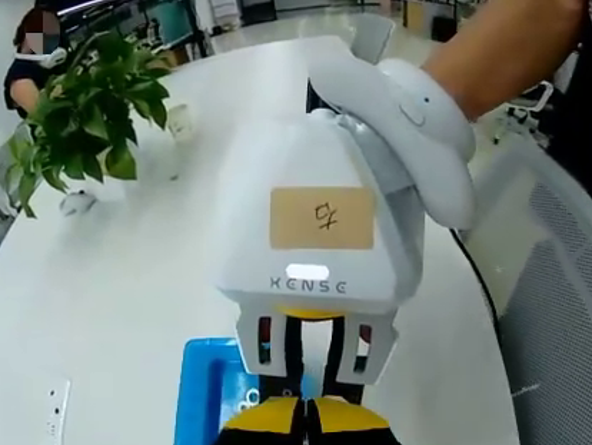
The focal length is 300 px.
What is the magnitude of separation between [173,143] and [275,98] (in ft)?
0.99

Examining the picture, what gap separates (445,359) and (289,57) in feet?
3.92

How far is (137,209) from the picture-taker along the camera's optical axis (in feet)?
1.78

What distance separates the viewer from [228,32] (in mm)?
5130

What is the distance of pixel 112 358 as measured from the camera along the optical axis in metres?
0.33

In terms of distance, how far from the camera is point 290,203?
2.91 inches

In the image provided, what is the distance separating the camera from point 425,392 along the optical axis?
251 mm

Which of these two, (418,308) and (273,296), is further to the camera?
(418,308)

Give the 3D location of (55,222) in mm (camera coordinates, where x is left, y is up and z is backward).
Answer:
(617, 24, -596)

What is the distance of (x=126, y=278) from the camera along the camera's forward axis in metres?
0.42

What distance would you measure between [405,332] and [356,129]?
0.936 feet

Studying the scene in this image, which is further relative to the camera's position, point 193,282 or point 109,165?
point 109,165

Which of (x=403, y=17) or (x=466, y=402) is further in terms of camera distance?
(x=403, y=17)

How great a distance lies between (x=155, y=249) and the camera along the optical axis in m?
0.45

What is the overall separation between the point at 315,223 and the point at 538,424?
389 mm

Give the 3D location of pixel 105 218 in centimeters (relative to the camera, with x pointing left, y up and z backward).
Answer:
(40.1, 2.1, -54.8)

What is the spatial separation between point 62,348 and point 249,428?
46.8 centimetres

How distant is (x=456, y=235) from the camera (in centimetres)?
37.9

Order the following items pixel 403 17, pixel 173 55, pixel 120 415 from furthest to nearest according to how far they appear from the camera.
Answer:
pixel 403 17 > pixel 173 55 > pixel 120 415

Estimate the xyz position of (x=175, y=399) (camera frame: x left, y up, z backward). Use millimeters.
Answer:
(141, -197, -282)

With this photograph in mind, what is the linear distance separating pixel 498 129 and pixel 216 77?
2.01m

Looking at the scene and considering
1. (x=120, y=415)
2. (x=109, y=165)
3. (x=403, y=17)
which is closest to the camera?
(x=120, y=415)

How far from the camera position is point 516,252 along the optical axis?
320 millimetres
